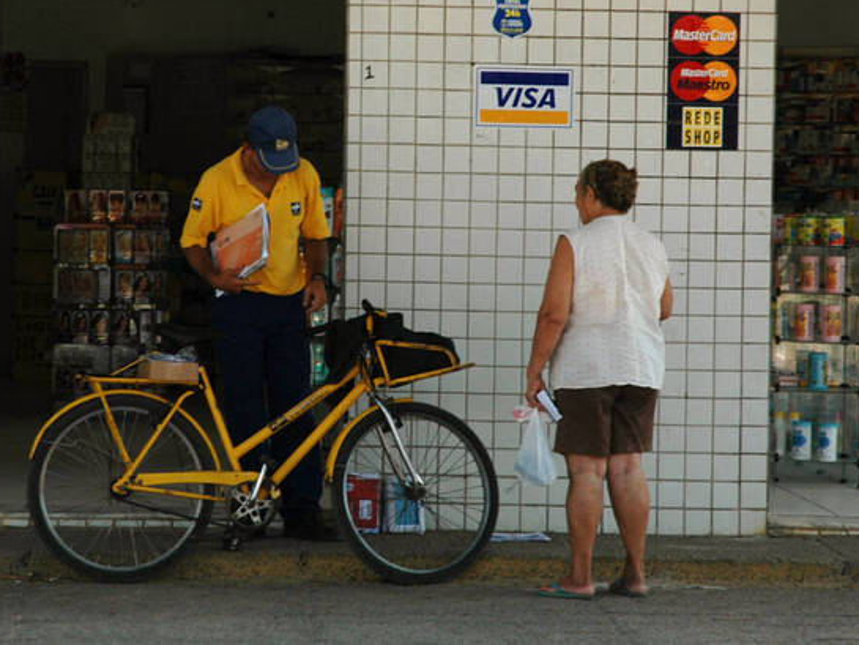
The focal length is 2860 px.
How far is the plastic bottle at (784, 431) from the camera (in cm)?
1664.5
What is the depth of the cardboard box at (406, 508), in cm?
1202.9
